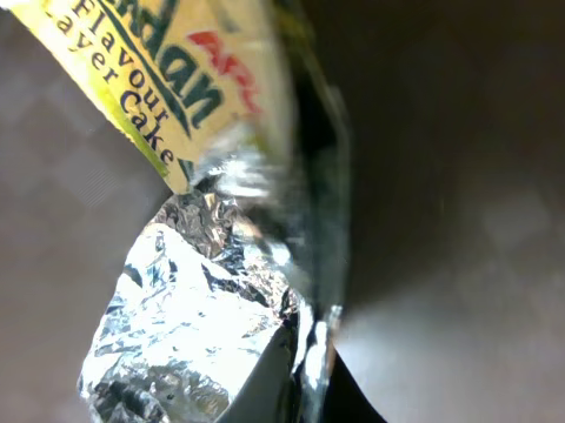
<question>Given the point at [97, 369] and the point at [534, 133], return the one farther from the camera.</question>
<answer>I think the point at [97, 369].</answer>
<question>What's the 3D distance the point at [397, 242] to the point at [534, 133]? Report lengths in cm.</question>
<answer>Around 3.7 cm.</answer>
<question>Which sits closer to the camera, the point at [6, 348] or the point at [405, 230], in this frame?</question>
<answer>Going with the point at [405, 230].</answer>
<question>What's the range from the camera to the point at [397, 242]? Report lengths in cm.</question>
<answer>The camera is 8.9 cm from the point at [397, 242].</answer>
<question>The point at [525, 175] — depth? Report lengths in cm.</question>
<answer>8.0 cm from the camera.</answer>
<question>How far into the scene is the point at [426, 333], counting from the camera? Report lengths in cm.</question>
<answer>That's 9.7 cm.</answer>
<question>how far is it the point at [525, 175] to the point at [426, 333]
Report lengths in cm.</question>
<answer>About 4.5 cm, straight-line.</answer>
